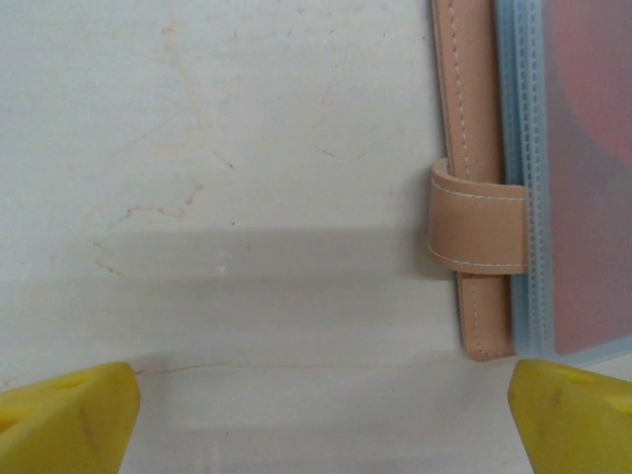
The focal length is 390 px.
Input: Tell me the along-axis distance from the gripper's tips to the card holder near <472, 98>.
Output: Around 0.021 meters
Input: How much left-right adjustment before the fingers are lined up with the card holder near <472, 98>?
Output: Right: 0.033 meters
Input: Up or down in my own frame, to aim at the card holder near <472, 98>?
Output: Up
